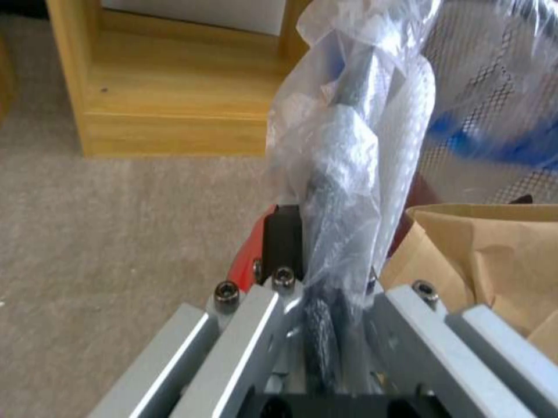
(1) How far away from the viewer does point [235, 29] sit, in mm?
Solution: Around 1020 millimetres.
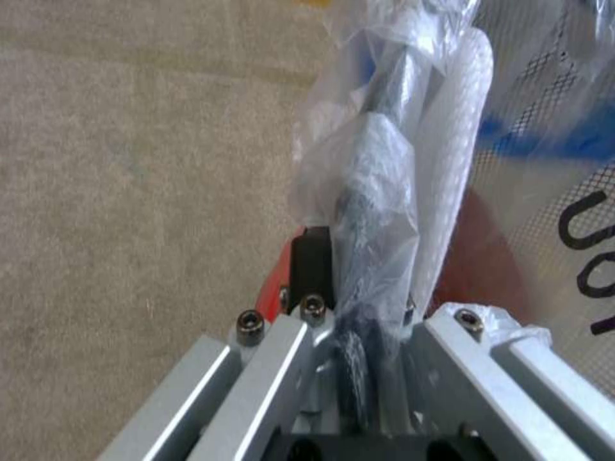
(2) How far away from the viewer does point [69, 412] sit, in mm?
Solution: Around 361 millimetres.
